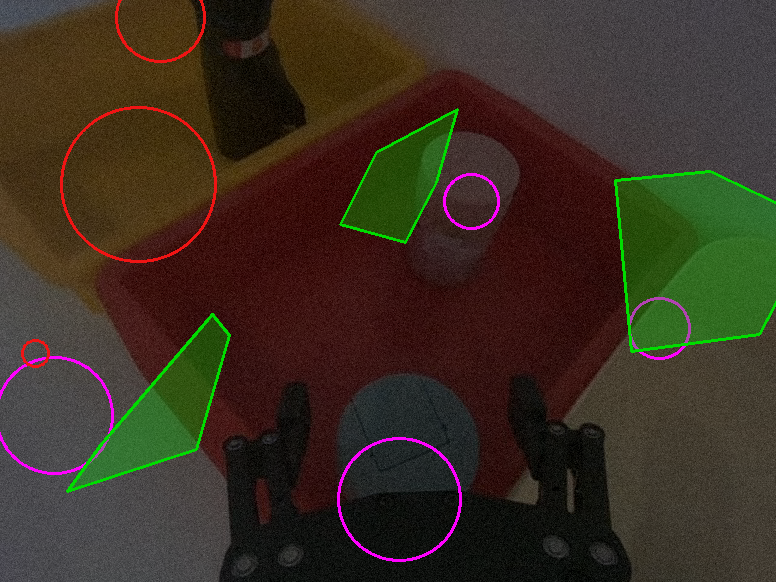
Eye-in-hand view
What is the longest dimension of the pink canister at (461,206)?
I make the pink canister at (461,206) about 8.7 cm.
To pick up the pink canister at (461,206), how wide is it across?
I'd estimate 4.5 cm.
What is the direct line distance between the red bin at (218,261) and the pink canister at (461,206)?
Roughly 12.4 cm in a straight line.
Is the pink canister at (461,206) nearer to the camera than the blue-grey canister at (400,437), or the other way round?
The nearer one is the blue-grey canister.
